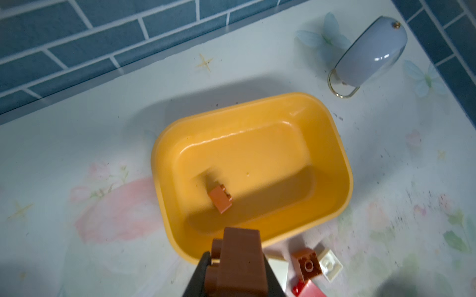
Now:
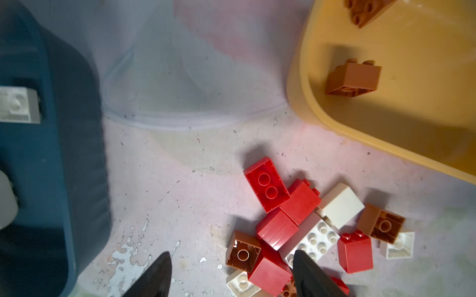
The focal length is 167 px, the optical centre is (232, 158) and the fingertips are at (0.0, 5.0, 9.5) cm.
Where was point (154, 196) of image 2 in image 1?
out of view
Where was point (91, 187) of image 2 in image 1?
out of view
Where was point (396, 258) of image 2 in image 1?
[337, 274]
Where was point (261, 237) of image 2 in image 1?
out of view
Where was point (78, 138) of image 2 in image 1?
out of view
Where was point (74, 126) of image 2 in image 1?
out of view
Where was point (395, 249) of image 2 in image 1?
[330, 270]
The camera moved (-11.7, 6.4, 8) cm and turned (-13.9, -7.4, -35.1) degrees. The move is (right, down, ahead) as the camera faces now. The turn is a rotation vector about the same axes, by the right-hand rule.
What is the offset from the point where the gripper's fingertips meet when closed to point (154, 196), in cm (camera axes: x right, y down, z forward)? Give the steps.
Match in image 1: out of view, so can't triangulate
Estimated depth ≈ 20.0 cm
Right of the camera ≈ -9.4 cm
Down from the camera ≈ 4.3 cm
From the fingertips = (right, down, depth) - fingertips = (-9.4, 4.3, 20.0) - (0.0, 5.0, 9.5) = (-9.4, -0.7, 10.5) cm
Would the fingertips close on that exact spot? no
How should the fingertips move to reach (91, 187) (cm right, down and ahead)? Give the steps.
Match in image 1: out of view, so can't triangulate
Estimated depth ≈ 16.4 cm
Right of the camera ≈ -13.9 cm
Down from the camera ≈ 2.6 cm
From the fingertips = (right, down, depth) - fingertips = (-13.9, 2.6, 16.4) - (0.0, 5.0, 9.5) = (-13.9, -2.4, 6.9) cm
Would the fingertips close on that exact spot? no
